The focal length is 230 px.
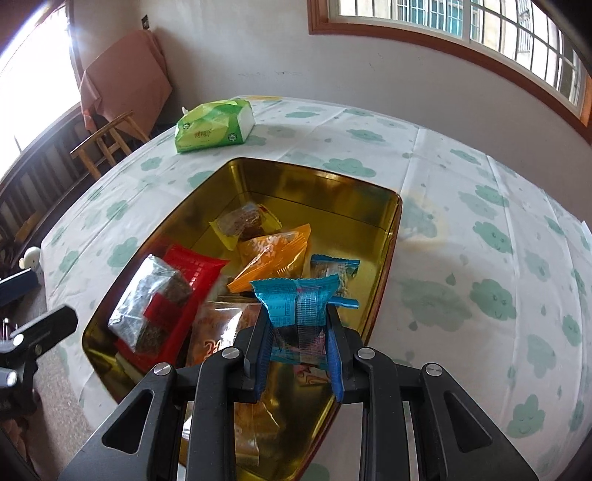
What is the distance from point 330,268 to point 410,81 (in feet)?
3.548

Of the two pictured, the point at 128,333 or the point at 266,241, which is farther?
the point at 266,241

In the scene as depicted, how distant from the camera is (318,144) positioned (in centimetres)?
32.8

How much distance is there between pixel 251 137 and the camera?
36.0 cm

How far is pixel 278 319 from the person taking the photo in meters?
0.105

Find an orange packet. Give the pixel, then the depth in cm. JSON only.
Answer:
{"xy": [272, 259], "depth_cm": 16.1}

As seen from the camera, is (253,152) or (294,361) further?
(253,152)

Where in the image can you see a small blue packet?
[335,269]

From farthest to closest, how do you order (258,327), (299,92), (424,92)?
(299,92) → (424,92) → (258,327)

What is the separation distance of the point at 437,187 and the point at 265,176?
0.223 m

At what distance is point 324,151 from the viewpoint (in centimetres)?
31.3

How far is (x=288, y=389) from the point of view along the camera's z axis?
13.4cm

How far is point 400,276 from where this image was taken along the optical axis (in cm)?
18.2

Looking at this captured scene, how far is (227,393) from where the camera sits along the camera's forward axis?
59 mm

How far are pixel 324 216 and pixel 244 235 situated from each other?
0.082 m

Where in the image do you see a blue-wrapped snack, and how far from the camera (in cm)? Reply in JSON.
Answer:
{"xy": [297, 306], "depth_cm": 10.4}

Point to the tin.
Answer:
(385, 255)

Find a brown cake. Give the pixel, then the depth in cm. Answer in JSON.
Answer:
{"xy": [242, 222], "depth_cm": 19.9}

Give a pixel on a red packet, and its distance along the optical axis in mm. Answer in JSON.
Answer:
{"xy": [198, 272], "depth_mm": 159}

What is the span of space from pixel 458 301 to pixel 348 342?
144 millimetres

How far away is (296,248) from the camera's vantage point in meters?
0.167

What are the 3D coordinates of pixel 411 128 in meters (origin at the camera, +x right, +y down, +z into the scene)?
(0.234, -0.251, 0.376)

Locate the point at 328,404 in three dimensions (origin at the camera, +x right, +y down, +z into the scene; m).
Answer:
(0.019, 0.096, 0.119)
